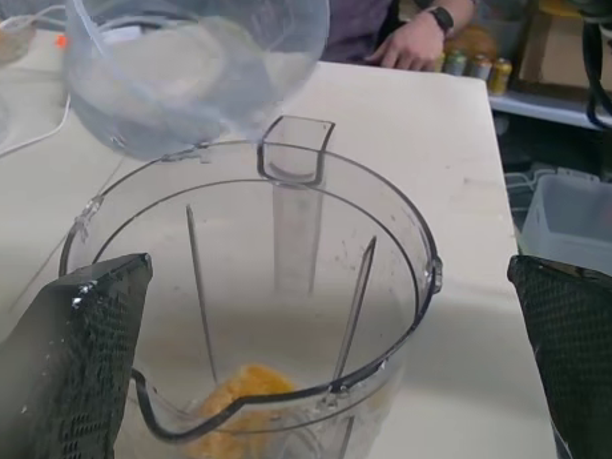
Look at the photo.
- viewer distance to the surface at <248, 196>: 24.6 centimeters
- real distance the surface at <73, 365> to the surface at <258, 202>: 18.8 centimeters
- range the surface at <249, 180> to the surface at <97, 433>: 18.0 centimeters
